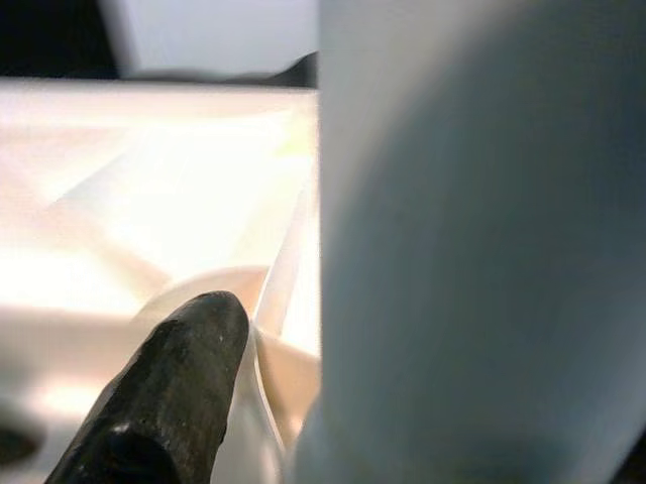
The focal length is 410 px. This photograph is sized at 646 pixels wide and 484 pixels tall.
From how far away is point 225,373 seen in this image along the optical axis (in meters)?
0.08

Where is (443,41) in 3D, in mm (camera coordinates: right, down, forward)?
(23, -37, 76)

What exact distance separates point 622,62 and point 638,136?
1.5cm

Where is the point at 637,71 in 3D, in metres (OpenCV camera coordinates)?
(0.056, -0.030, 0.073)

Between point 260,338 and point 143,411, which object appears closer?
point 143,411

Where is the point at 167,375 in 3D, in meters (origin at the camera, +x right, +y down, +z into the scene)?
(-0.026, 0.023, 0.067)

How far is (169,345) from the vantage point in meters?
0.07

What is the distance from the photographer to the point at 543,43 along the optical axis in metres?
0.07

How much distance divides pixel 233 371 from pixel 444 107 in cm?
6.8

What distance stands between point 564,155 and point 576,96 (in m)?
0.01

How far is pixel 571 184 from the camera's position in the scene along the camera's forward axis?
79 millimetres

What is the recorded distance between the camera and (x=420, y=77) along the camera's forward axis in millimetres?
82

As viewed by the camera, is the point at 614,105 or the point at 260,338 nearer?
the point at 614,105

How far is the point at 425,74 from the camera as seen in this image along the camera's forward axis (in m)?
0.08

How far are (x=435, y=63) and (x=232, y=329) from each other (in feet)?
0.23

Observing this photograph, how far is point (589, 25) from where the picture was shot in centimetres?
6.6

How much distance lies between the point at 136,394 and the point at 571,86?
0.284 feet

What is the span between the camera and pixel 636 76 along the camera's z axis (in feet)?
0.24

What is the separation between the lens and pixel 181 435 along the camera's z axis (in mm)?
62

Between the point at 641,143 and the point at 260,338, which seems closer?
the point at 641,143
